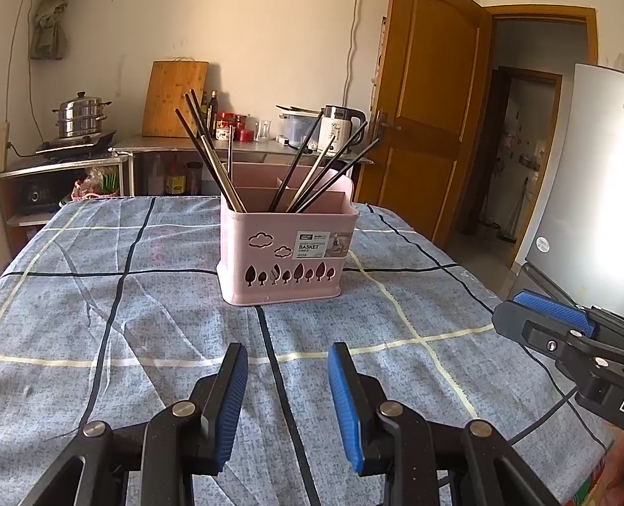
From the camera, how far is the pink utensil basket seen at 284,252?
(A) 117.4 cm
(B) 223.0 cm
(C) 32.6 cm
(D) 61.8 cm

(C) 32.6 cm

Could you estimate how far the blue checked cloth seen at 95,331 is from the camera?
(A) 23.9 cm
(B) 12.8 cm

(A) 23.9 cm

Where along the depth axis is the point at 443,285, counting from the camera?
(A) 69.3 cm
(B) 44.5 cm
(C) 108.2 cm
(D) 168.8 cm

(B) 44.5 cm

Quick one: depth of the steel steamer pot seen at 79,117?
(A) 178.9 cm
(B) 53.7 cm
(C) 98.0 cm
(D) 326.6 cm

(C) 98.0 cm

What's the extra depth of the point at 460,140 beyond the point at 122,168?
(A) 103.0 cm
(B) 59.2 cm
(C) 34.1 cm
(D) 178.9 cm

(B) 59.2 cm

